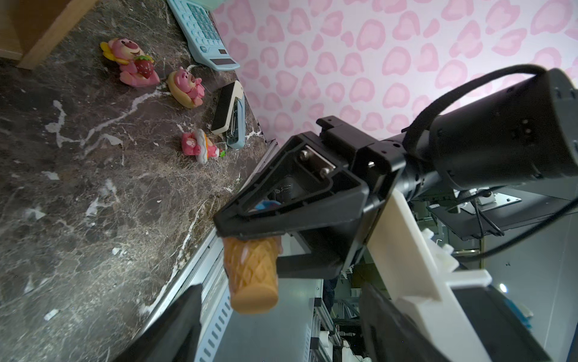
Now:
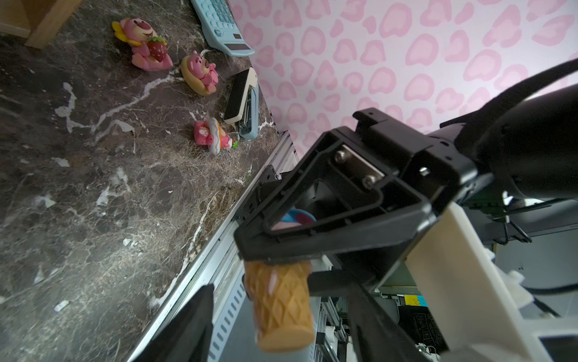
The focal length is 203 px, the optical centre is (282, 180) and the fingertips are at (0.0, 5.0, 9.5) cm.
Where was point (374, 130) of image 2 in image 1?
[330, 133]
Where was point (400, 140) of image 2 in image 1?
[349, 140]
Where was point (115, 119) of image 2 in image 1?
[104, 133]
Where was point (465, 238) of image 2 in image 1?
[403, 218]
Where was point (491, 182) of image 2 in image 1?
[440, 179]
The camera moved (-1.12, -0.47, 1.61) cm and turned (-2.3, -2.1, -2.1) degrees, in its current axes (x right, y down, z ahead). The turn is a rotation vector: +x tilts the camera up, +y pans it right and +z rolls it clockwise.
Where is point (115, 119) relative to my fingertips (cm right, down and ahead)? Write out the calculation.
Match in image 1: (104, 133)
Lens distortion: small
With the camera's turn undone = (104, 133) rotated by (2.3, 2.1, 2.1) degrees = (117, 120)
Parallax in x = 117 − 115 = 2 px, too small to triangulate
Depth by eye ≈ 23.3 cm
Right of the camera ≈ -19.2 cm
Down from the camera ≈ -6.6 cm
From the fingertips = (right, down, depth) − fingertips = (-19.2, -6.6, 23.3) − (0.0, 5.0, 9.5) = (-19.2, -11.6, 13.8) cm
Is that point where the fingertips would close? no
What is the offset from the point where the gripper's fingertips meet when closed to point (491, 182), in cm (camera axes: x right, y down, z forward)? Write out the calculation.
Match in image 1: (440, 179)
Lens distortion: small
With the camera's turn undone = (440, 179) rotated by (2.3, 2.1, 2.1) degrees = (452, 177)
Parallax in x = 452 − 491 = -39 px
Pixels from centre = 452 − 282 = 170 px
Depth = (focal length × move right − pixels from centre × move ahead) / parallax = (203 × (-1.12) − 170 × 1.61) / (-39) = (-227.36 − 273.7) / (-39) = -501.06 / (-39) = 12.8 cm
Right of the camera = (x − centre x) × depth / focal length = (491 − 282) × 12.8 / 203 = 13.2 cm
Down from the camera = (y − centre y) × depth / focal length = (182 − 180) × 12.8 / 203 = 0.1 cm
From the fingertips = (right, down, depth) − fingertips = (13.2, 0.1, 12.8) − (0.0, 5.0, 9.5) = (13.2, -4.9, 3.3) cm
Is that point where the fingertips would close? no
